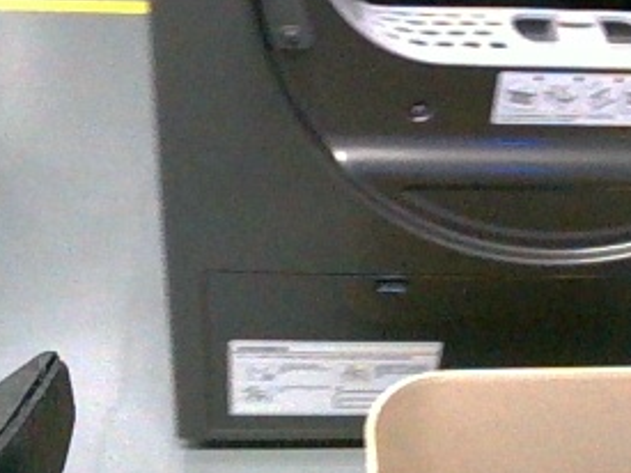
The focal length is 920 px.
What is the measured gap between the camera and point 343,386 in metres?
0.731

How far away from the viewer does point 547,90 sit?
626mm

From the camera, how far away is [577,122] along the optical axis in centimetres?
63.6

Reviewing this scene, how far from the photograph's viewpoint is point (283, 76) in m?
0.597

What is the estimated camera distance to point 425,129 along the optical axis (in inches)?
24.72

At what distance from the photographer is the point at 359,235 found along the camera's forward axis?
65.7cm

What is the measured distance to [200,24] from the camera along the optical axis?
575 millimetres

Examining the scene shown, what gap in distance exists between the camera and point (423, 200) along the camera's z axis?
647 millimetres

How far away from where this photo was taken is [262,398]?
2.413 ft
